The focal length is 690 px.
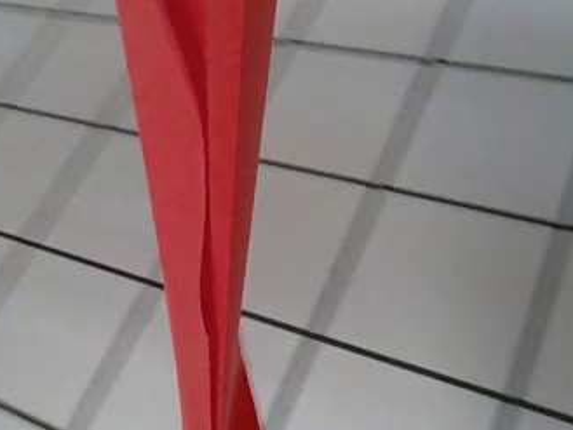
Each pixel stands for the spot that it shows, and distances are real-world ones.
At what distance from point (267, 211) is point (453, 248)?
0.352 ft

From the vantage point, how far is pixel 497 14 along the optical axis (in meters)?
0.470

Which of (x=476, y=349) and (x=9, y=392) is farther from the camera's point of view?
(x=9, y=392)

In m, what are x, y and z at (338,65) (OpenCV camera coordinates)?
(0.033, -0.097, 0.470)

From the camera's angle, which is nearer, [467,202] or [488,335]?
[488,335]

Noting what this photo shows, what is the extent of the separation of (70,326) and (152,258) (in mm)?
63

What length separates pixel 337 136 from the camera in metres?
0.436

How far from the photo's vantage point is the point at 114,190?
44.2 cm

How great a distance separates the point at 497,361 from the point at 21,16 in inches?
18.15

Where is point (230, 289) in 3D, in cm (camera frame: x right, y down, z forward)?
(-0.7, 0.9, 8.5)

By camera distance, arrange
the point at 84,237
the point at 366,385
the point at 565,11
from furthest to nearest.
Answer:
the point at 565,11 → the point at 84,237 → the point at 366,385

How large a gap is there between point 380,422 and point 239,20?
284 millimetres

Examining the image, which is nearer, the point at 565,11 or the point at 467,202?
the point at 467,202

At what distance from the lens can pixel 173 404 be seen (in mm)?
352

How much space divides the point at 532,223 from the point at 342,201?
0.101 metres

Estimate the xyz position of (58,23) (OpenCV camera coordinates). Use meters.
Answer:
(-0.185, -0.155, 0.554)

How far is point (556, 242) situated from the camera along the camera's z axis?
37.1 cm

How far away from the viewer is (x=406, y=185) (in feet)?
1.336

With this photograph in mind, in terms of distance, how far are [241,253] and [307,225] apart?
0.317 metres

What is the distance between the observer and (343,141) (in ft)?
1.419

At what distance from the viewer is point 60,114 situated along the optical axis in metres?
0.493

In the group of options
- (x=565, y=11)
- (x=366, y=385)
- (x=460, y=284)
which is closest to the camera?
(x=366, y=385)

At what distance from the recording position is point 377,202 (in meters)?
0.403
